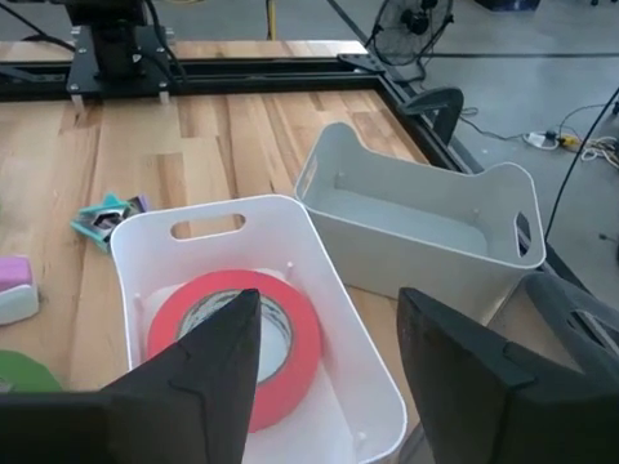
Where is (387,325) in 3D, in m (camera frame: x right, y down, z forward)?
(0.064, 0.077, 0.347)

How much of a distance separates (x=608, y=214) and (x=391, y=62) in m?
1.52

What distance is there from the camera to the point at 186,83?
558 millimetres

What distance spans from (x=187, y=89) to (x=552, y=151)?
2219mm

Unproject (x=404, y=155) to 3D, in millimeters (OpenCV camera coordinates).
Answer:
(118, -96, 527)

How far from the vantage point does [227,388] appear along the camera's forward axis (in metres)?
0.07

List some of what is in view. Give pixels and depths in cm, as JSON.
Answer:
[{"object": "red tape", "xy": [299, 338], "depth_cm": 29.4}]

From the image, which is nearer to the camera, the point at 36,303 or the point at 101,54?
the point at 36,303

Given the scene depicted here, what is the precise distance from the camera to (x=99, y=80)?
52.2cm

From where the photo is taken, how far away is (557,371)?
6.5 cm

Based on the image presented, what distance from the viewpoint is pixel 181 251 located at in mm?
321

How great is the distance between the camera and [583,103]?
105.03 inches

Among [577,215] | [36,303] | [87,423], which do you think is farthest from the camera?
[577,215]

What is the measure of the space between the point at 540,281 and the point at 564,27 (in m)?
4.39

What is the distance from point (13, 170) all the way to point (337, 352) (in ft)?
1.26

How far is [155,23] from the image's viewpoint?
551 mm

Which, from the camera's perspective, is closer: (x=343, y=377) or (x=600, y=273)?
(x=343, y=377)

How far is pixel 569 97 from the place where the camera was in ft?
8.94
